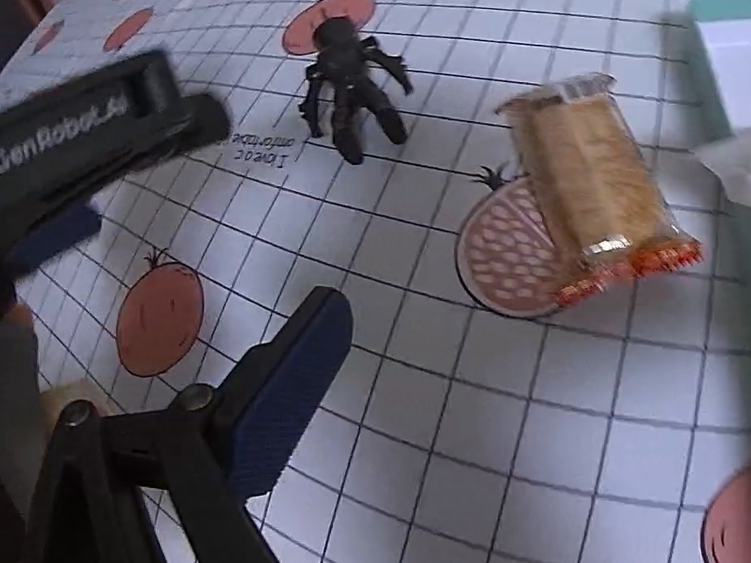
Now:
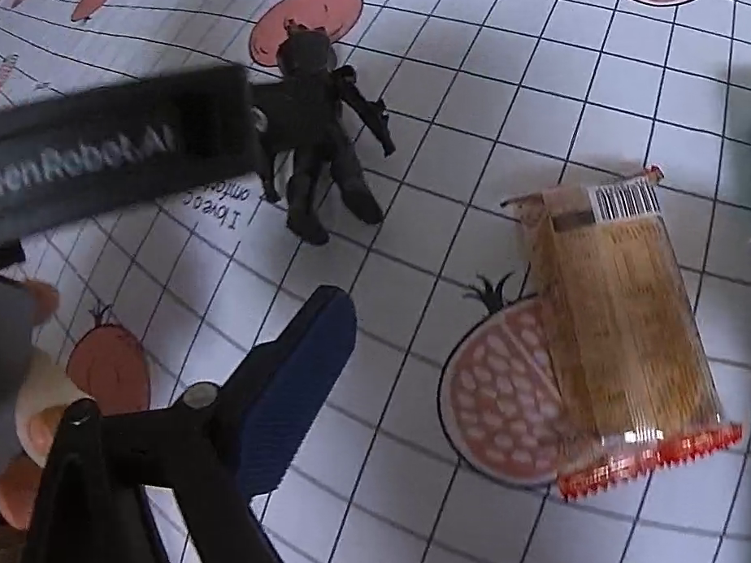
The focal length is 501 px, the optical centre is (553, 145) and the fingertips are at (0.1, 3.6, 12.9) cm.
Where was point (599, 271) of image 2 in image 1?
[568, 131]
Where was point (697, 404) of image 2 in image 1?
[656, 217]
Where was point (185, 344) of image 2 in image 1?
[238, 261]
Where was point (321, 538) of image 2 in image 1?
[355, 396]
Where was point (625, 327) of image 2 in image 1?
[591, 165]
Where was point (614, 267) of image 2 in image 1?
[580, 128]
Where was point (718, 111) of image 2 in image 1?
[658, 43]
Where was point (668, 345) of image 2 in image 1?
[627, 175]
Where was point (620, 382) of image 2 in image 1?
[591, 202]
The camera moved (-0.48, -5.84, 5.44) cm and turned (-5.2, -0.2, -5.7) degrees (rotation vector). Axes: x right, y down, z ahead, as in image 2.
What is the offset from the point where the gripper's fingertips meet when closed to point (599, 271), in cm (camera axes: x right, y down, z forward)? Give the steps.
Same point in image 1: (568, 131)
Lens distortion: small
With the camera's turn undone = (568, 131) rotated by (5.2, 0.2, 5.7) degrees = (573, 87)
Disparity in y = 87 - 271 = -184 px
Pixels from centre = 87 - 145 = -58 px
Depth = (focal length * move down - pixels from centre * move ahead) / disparity = (501 * (-5.84) - (-58) * 5.44) / (-184) = (-2925.84 - (-315.52)) / (-184) = -2610.32 / (-184) = 14.2 cm
Right of the camera = (x - centre x) * depth / focal length = (599 - 553) * 14.2 / 501 = 1.3 cm
Down from the camera = (y - centre y) * depth / focal length = (271 - 145) * 14.2 / 501 = 3.6 cm
Offset = (right, down, depth) - fingertips = (1.3, 3.6, 14.2) - (0.1, 3.6, 12.9) = (1.2, 0.0, 1.3) cm
Between the fingers? maybe
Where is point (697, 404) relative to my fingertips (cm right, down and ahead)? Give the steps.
Same point in image 1: (656, 217)
Lens distortion: too large to triangulate
Estimated depth ≈ 12.2 cm
Right of the camera ≈ 4.0 cm
Down from the camera ≈ 7.2 cm
Offset = (right, down, depth) - fingertips = (4.0, 7.2, 12.2) - (0.1, 3.6, 12.9) = (3.9, 3.6, -0.7) cm
Between the fingers? no
